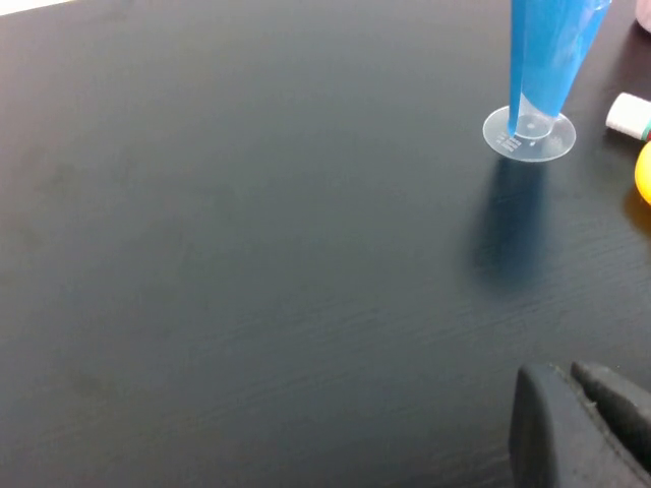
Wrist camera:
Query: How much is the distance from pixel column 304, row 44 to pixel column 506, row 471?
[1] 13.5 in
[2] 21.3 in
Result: [1]
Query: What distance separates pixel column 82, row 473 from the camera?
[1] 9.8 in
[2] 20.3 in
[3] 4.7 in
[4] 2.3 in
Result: [1]
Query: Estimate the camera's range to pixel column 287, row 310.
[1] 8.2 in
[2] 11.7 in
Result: [2]
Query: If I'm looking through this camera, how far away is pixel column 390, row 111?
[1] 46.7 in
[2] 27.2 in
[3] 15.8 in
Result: [3]
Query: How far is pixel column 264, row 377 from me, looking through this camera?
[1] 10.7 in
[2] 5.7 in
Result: [1]
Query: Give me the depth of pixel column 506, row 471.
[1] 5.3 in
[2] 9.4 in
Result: [2]
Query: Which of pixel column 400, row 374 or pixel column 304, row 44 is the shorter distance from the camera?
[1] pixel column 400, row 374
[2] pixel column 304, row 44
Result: [1]
